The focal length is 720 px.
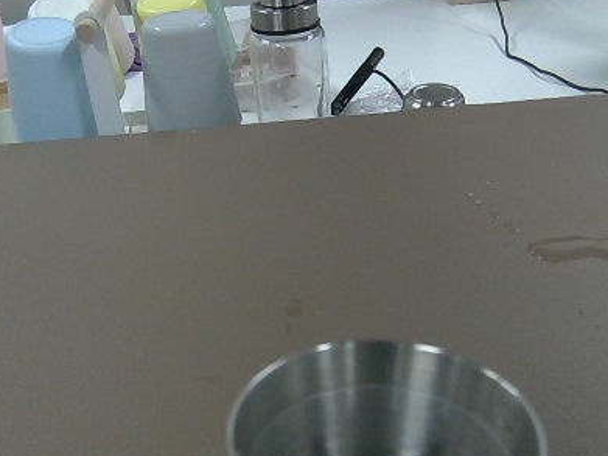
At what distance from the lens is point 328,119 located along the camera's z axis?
50.9 cm

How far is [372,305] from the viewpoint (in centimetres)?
33.3

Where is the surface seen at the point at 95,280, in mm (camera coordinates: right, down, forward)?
(-105, 27, 364)

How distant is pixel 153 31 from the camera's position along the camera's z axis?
20.68 inches

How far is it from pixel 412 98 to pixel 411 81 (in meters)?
0.137

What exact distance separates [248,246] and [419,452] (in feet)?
0.630

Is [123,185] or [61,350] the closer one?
[61,350]

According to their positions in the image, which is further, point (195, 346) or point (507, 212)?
point (507, 212)

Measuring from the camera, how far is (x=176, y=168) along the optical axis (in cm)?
46.0

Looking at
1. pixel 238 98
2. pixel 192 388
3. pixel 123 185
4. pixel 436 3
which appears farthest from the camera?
pixel 436 3

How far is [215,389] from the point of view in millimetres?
294

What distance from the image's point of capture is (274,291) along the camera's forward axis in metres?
0.346

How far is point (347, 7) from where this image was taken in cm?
110.0

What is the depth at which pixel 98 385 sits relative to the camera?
30.0cm

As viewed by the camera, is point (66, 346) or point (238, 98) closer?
point (66, 346)

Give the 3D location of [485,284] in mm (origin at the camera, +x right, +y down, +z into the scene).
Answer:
(86, 27, 341)

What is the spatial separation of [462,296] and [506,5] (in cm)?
83.2

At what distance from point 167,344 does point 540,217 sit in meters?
0.207

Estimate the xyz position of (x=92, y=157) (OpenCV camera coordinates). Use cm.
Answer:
(-13.9, -4.6, 48.0)

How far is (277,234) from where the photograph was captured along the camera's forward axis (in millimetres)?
390

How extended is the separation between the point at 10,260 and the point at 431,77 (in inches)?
23.05

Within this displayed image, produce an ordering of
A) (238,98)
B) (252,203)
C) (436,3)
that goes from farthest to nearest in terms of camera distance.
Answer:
(436,3)
(238,98)
(252,203)

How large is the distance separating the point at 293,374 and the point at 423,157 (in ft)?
0.889
